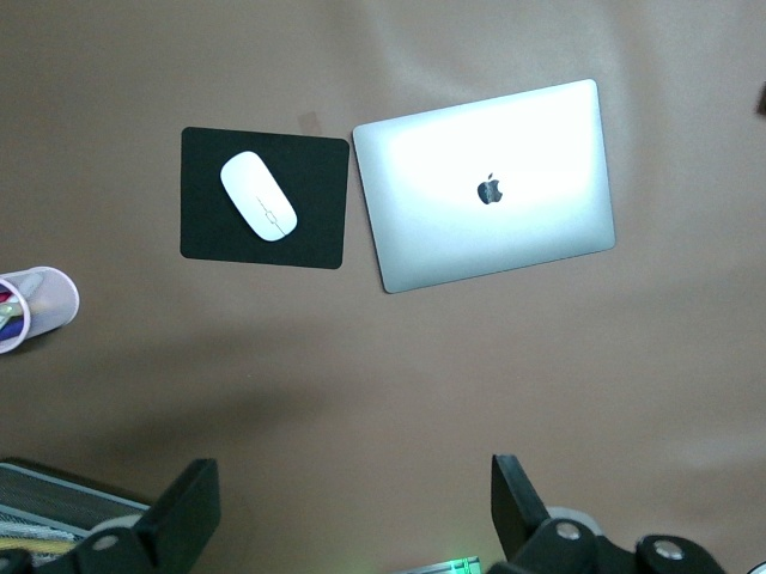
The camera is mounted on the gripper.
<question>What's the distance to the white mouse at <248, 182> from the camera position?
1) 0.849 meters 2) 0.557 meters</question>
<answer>2</answer>
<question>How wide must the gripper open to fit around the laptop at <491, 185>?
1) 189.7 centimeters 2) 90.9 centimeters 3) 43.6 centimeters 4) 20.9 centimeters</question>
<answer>4</answer>
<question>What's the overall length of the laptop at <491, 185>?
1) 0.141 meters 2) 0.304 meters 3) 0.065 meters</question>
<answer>2</answer>
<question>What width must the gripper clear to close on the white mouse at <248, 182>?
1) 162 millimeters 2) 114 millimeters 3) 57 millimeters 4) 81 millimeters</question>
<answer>3</answer>
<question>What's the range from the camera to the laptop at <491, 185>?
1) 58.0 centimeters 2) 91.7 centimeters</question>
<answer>1</answer>
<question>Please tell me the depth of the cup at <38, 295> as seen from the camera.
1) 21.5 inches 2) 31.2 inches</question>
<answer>1</answer>
